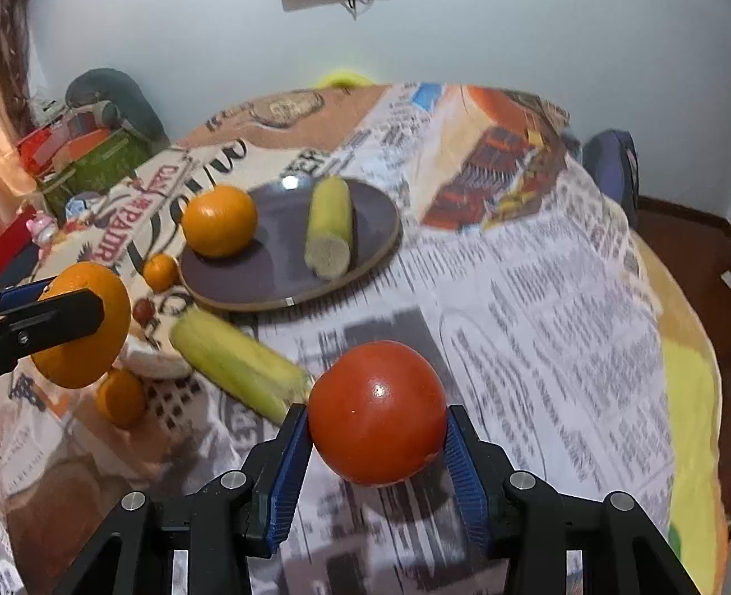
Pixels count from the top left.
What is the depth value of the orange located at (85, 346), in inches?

4.3 in

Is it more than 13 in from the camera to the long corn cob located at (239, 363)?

No

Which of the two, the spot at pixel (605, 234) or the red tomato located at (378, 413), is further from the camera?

The spot at pixel (605, 234)

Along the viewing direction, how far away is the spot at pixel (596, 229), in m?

0.270 m

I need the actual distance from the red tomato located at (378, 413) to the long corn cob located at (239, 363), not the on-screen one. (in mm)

110 mm

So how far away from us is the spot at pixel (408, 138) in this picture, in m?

0.425 m

